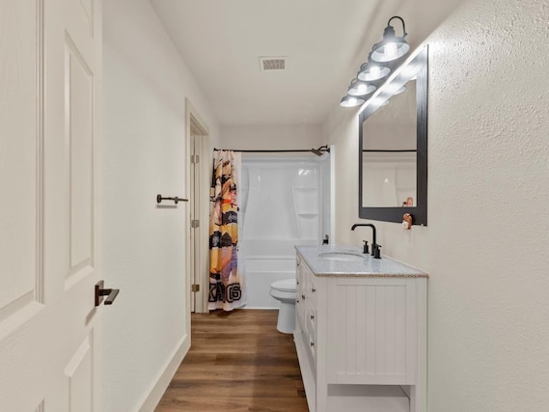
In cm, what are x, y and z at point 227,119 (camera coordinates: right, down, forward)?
(-58, -105, 367)

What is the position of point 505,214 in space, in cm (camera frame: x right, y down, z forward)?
(70, 3, 97)

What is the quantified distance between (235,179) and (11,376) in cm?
308

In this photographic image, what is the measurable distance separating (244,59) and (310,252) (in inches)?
58.9

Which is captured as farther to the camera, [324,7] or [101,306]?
[324,7]

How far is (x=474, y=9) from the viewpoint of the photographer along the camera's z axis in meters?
1.11

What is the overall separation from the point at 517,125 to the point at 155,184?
1.63m

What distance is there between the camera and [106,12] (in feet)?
4.01

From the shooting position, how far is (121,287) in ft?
4.43

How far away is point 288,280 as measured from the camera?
3.13 metres

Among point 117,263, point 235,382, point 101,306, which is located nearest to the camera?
point 101,306

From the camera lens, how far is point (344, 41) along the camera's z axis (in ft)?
6.69

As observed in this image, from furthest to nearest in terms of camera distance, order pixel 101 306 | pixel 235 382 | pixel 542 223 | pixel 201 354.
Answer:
pixel 201 354
pixel 235 382
pixel 101 306
pixel 542 223

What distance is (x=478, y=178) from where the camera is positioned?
1.09 m

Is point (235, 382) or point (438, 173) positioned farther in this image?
point (235, 382)

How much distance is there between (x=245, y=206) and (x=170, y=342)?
7.96 feet

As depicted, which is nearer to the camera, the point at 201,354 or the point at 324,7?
the point at 324,7

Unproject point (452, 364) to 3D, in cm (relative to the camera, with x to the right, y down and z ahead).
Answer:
(70, 63, 125)

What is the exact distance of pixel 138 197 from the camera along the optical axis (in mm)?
1517

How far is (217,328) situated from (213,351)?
1.52 ft

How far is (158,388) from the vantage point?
1793 millimetres

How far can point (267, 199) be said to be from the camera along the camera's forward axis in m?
4.32

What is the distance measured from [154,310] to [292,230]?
2731 millimetres
